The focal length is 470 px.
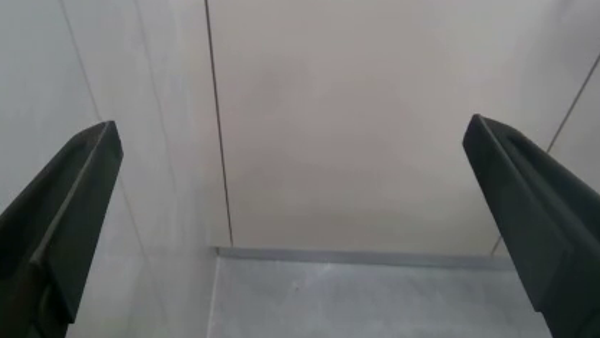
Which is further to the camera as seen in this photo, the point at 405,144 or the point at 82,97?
the point at 405,144

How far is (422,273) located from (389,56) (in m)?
0.420

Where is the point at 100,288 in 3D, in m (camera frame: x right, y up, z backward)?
(-0.159, -0.094, -0.360)

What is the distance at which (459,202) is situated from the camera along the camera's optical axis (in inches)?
28.51

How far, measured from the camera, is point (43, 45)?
0.894 ft

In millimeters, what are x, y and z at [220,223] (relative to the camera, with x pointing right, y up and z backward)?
(-131, -89, -760)

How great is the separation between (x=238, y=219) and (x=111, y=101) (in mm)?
411

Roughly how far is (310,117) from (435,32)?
180 mm

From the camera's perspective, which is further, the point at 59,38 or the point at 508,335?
the point at 508,335

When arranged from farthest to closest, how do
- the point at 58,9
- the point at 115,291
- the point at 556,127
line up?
the point at 556,127 → the point at 115,291 → the point at 58,9

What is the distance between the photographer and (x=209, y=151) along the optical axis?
0.645m

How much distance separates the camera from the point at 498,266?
0.838 meters

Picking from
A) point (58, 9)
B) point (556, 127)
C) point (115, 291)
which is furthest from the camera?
point (556, 127)

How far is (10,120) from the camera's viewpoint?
24.6 centimetres

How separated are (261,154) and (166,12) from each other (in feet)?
0.782

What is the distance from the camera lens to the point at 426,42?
1.748 ft

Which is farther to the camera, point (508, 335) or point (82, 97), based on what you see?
point (508, 335)

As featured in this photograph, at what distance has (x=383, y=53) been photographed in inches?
21.32

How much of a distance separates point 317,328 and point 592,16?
539mm

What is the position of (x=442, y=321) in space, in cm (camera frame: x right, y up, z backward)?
(22.0, -23.7, -75.5)

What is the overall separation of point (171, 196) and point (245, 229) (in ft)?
0.838

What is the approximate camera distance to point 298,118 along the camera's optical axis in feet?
1.995

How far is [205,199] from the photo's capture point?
2.306 ft
